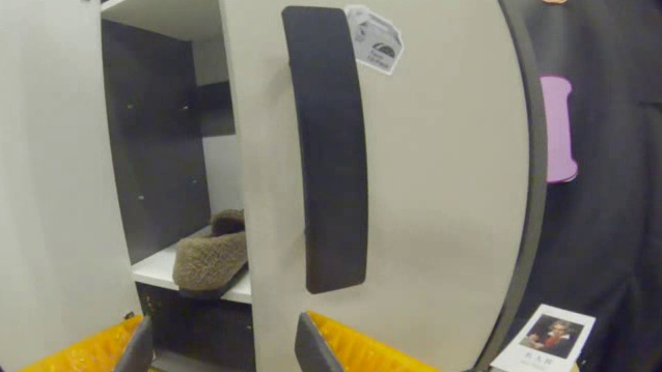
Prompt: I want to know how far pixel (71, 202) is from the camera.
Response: about 0.299m

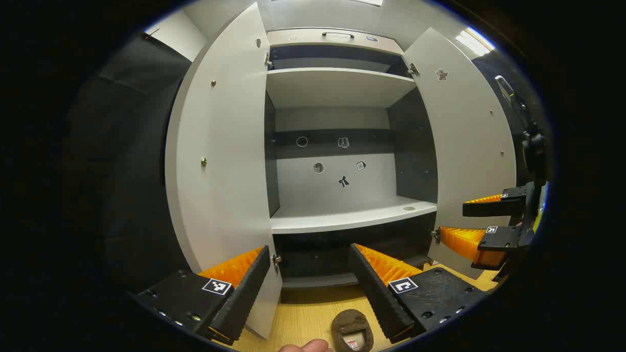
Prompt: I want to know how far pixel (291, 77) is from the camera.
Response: about 0.387m

